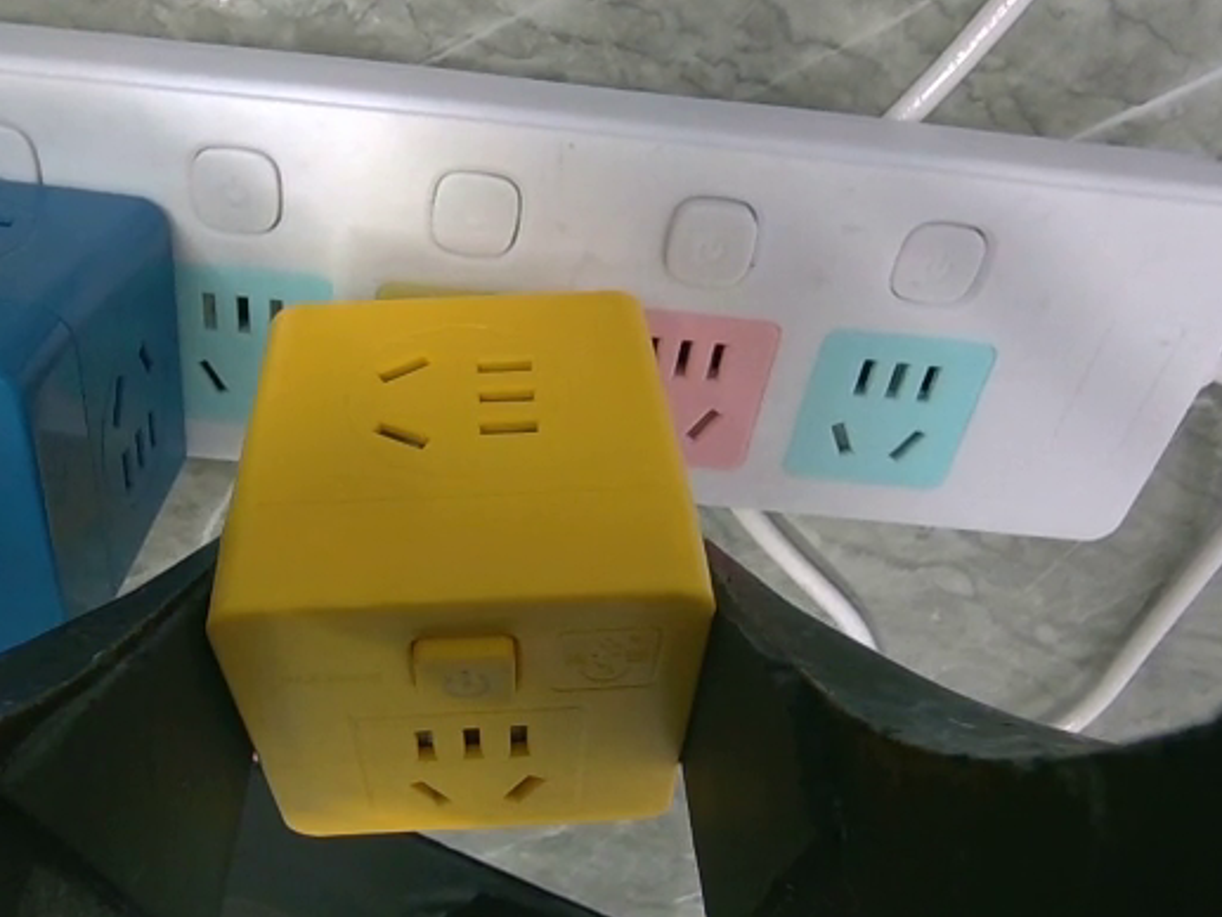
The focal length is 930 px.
please estimate depth for the yellow cube adapter at 462,599
=> roughly 10.3cm
Compute the depth of the power strip at 923,324 in camera coordinates.
=> roughly 17.1cm
What width must the gripper clear to close on the yellow cube adapter at 462,599?
=> roughly 5.6cm
